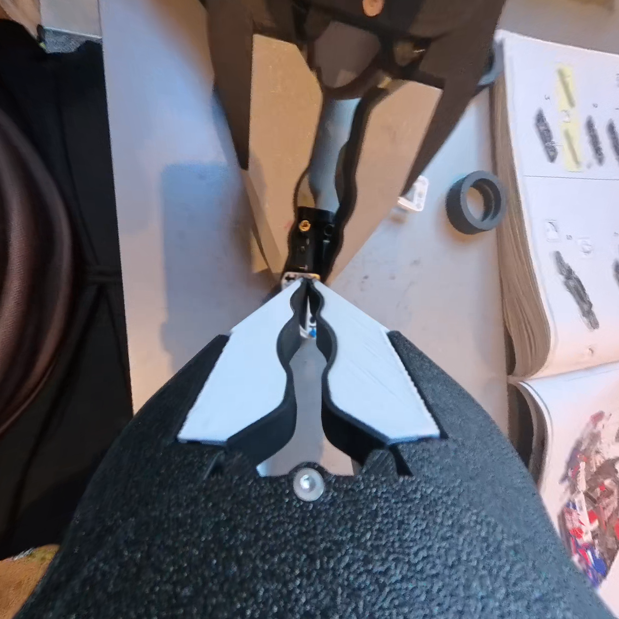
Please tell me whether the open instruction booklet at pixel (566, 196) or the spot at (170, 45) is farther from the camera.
The open instruction booklet at pixel (566, 196) is further away.

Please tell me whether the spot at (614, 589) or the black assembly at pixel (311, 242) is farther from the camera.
The spot at (614, 589) is further away.

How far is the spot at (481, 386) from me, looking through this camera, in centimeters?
Somewhere near 21.5 cm.

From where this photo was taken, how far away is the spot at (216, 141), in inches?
It's roughly 6.2 in from the lens.

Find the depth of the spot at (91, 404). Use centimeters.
It's roughly 22.3 cm from the lens.

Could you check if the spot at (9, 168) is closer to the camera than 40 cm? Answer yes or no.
yes

